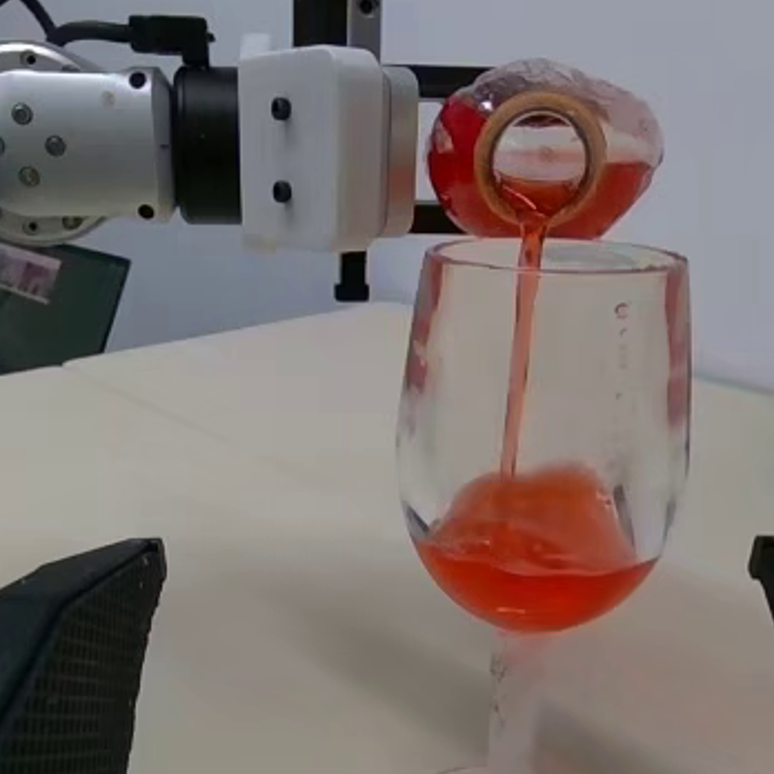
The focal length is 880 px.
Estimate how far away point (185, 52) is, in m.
0.262
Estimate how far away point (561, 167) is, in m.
0.220
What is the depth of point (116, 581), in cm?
8.6
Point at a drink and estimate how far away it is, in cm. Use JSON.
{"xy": [528, 550], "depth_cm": 19.1}
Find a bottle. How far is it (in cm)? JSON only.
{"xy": [548, 150], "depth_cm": 22.0}
